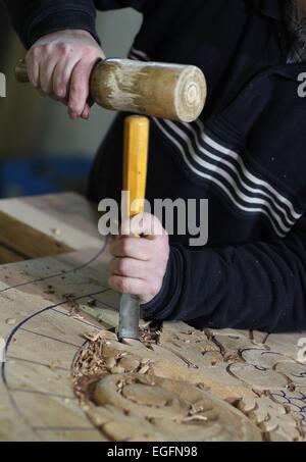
(1) What's the depth of the wood chisel seen at column 133, row 207 in this frame? [feet]
Solution: 4.3 ft.
(2) How do the spot at pixel column 260, row 395 and the spot at pixel column 174, row 174 compare, which is closer to the camera?
Solution: The spot at pixel column 260, row 395.
(3) Depth of the spot at pixel column 82, row 357 from the viewer? [feet]
Solution: 4.3 ft.
